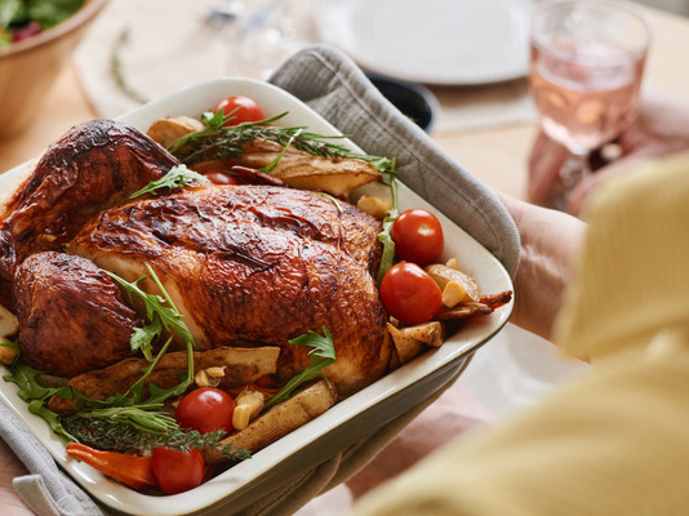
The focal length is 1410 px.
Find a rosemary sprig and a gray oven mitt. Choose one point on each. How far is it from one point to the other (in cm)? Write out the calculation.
Rosemary sprig: pixel (262, 129), depth ≈ 81.9 cm
Gray oven mitt: pixel (401, 143), depth ≈ 82.2 cm
Offset in the image plane ≈ 8.2 cm
Depth offset = 82.2 − 81.9 = 0.3 cm
Straight-line distance = √(offset in the image plane² + depth offset²) = √(8.2² + 0.3²) = 8.2 cm
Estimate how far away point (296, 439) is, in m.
0.70
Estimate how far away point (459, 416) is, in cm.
98.8
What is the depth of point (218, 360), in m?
0.73
